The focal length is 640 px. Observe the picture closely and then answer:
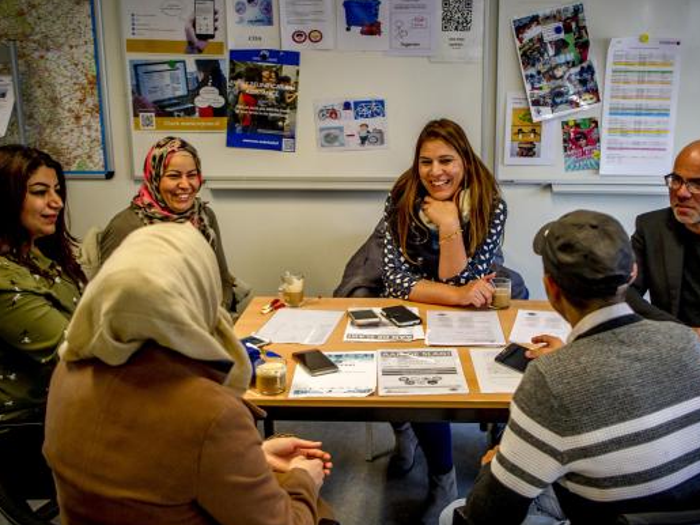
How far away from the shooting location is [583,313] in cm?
120

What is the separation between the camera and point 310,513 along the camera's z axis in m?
1.35

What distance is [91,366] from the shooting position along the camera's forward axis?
3.66 ft

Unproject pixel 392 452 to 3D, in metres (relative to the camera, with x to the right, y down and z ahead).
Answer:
(0.19, 0.82, 2.78)

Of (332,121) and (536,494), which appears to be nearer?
(536,494)

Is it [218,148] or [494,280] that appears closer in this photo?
[494,280]

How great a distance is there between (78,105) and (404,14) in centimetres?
165

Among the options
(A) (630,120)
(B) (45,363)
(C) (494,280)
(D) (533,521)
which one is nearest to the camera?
(D) (533,521)

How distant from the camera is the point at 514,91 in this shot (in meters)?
2.99

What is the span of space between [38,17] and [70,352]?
265 cm

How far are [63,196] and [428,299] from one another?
1295 millimetres

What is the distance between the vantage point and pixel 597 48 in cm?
289

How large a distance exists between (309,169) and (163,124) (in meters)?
0.73

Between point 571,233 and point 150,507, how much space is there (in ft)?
2.89

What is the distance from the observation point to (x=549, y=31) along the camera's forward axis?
2.89m

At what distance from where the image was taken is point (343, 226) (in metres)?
3.26

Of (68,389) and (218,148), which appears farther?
(218,148)

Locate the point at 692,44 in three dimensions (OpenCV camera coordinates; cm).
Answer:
(159, -101, 283)

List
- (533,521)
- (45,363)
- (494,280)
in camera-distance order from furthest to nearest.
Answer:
(494,280), (45,363), (533,521)

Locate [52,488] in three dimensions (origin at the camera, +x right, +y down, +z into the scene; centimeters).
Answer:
(-81, 62, 184)

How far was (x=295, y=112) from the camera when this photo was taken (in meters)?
3.13

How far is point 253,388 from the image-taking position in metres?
1.70

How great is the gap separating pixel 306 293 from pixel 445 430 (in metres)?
1.30
